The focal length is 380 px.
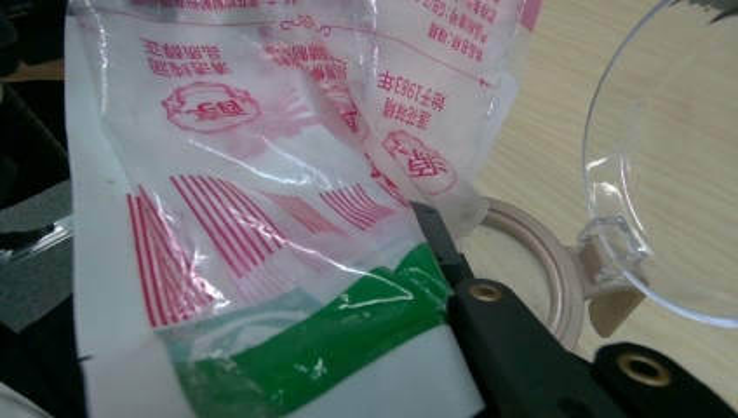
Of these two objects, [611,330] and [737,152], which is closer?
[611,330]

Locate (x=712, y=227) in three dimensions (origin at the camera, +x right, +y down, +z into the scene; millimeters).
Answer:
(209, 10, 227)

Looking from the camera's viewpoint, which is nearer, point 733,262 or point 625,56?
point 625,56

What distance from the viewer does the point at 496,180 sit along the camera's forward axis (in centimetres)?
27.3

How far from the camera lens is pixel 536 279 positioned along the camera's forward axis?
5.60 inches

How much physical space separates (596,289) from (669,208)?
0.158 m

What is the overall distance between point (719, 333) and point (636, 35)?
0.587ft

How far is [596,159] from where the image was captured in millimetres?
125

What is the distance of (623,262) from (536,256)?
2.9 cm

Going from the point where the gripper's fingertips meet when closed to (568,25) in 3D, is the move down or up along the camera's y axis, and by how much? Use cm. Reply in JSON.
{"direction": "up", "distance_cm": 19.2}

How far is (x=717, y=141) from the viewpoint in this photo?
10.33 inches

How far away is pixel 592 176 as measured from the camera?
12.6 cm

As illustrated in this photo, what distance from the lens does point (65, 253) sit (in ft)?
3.705

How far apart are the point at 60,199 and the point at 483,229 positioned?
5.018 ft

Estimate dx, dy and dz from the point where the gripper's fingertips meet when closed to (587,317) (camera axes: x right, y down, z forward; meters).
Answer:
(0.112, 0.051, 0.095)

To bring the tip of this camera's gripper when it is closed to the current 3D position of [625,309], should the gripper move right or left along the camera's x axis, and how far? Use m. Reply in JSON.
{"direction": "right", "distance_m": 0.096}

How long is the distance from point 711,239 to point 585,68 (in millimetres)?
178

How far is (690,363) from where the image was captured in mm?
188

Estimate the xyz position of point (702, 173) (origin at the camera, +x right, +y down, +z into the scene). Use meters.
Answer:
(0.223, -0.025, 0.249)

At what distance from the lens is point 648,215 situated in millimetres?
238

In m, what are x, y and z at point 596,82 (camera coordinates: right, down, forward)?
(0.193, -0.108, 0.317)

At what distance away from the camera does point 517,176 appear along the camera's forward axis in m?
0.272

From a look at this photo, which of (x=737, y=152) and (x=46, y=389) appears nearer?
(x=737, y=152)

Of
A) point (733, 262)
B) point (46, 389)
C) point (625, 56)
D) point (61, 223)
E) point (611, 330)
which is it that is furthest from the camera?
point (61, 223)

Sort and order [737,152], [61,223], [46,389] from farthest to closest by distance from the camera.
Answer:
[61,223] → [46,389] → [737,152]

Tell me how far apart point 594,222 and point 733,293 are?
5.98 inches

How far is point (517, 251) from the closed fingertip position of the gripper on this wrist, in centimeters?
6.2
